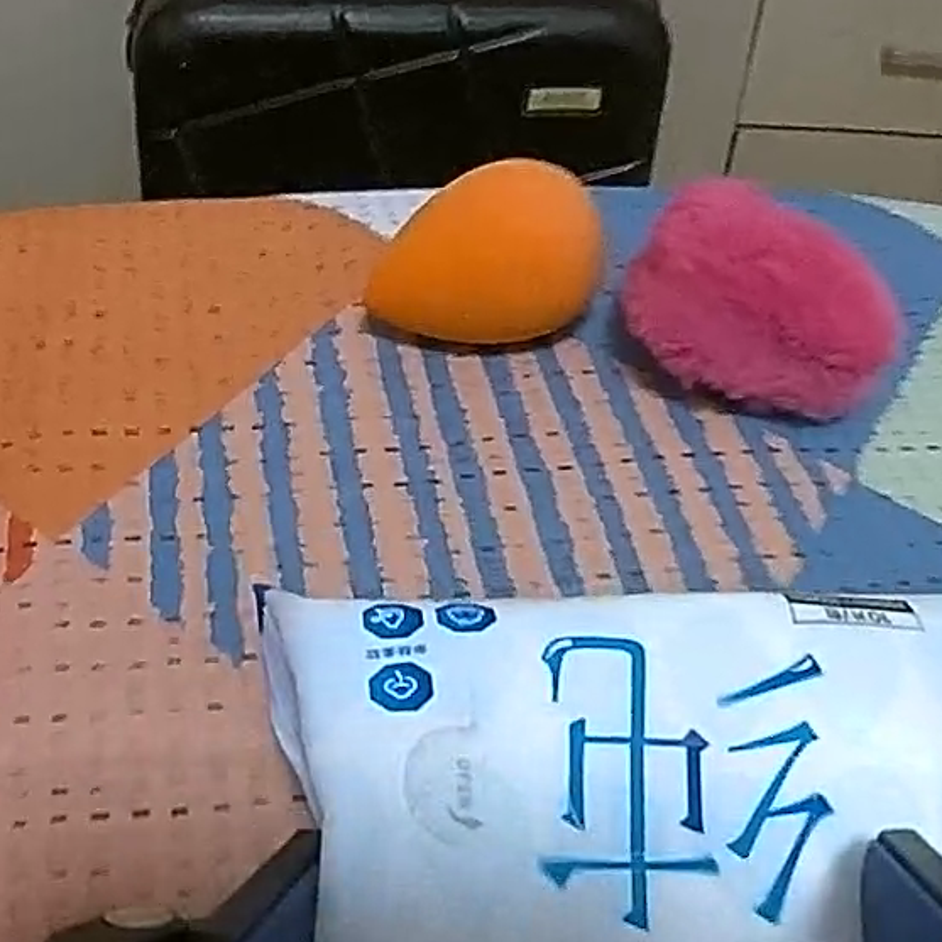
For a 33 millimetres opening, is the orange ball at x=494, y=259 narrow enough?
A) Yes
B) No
B)
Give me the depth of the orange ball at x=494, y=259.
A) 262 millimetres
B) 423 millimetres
A)
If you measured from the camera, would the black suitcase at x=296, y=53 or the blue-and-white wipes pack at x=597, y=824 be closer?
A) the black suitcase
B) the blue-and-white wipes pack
B)
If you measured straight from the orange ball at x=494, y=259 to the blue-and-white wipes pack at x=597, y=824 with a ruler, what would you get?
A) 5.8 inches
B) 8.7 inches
A)
